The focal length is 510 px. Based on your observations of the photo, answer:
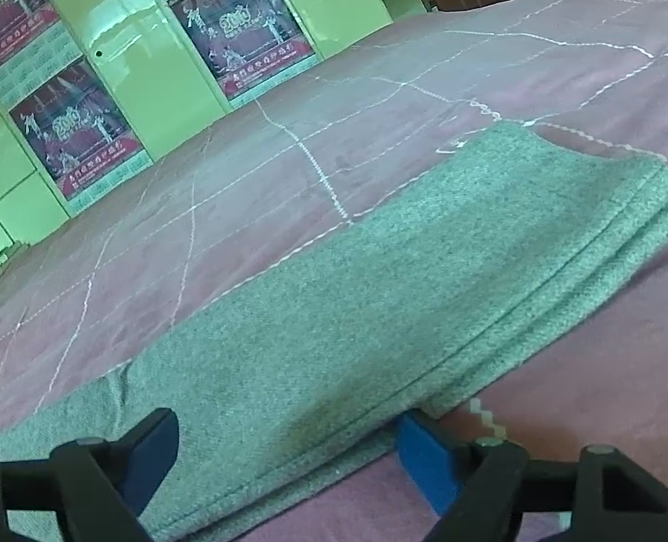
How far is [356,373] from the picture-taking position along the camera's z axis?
0.620 ft

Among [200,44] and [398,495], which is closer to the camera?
[398,495]

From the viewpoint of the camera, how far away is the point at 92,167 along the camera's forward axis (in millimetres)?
1853

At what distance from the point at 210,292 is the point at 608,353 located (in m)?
0.301

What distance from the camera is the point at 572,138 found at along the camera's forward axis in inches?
11.71

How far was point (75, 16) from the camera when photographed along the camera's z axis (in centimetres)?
161.2

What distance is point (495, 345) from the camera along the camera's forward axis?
0.159 m

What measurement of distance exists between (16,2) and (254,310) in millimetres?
2017

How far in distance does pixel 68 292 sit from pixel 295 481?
57.0cm

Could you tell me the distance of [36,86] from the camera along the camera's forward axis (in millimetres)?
1669

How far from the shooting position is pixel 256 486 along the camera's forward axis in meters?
0.168

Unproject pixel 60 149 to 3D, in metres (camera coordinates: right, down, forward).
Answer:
(-1.069, -0.496, 1.791)

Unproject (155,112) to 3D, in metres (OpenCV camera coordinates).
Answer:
(-0.677, -0.623, 1.839)

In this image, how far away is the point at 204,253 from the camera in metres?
0.474

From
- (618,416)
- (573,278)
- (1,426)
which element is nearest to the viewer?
(618,416)

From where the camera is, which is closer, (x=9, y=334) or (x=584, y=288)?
(x=584, y=288)

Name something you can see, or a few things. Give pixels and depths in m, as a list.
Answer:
- pants (371,299): 0.226 m

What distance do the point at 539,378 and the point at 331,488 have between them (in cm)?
7.6
